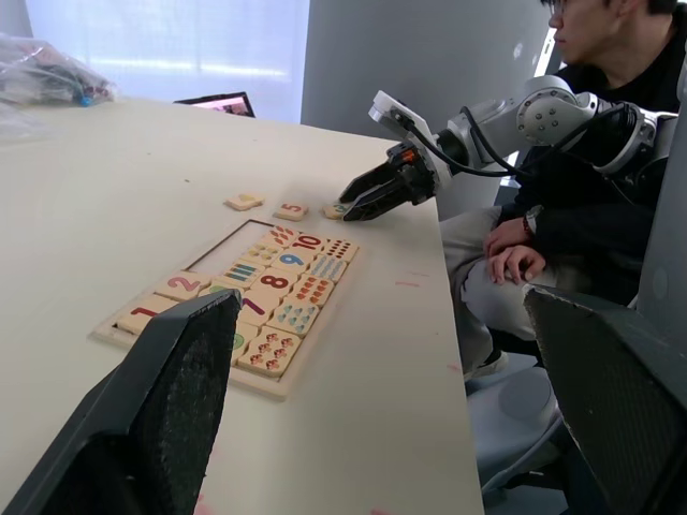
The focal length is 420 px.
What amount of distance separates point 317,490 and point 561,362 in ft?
0.479

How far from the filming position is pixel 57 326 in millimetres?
254

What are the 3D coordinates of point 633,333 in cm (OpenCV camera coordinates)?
(4.9, 1.3, 7.1)

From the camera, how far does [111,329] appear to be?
0.258m

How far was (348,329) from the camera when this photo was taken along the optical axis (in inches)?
11.60

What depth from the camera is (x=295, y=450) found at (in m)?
0.207

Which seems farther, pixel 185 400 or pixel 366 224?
pixel 366 224

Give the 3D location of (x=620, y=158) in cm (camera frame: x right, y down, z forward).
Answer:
(26.7, -9.5, 40.1)

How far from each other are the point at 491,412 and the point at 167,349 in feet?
1.454

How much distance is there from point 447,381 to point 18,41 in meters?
0.812

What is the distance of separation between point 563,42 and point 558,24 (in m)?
0.038

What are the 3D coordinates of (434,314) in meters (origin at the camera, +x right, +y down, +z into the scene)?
(0.070, 0.045, 0.327)

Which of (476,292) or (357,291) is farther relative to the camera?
(476,292)

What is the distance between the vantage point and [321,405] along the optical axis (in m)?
0.234

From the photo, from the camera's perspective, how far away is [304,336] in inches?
10.98

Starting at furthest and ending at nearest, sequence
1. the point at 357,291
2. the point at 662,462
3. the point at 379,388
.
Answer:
the point at 357,291 > the point at 379,388 > the point at 662,462

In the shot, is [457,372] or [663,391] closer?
[663,391]

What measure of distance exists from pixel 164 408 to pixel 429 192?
0.403 metres

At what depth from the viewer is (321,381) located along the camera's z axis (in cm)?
24.9

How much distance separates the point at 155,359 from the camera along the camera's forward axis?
64 mm

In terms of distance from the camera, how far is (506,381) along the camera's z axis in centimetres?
46.1

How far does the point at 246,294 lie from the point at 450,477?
17.8cm

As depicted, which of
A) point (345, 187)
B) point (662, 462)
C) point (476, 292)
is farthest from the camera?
point (476, 292)
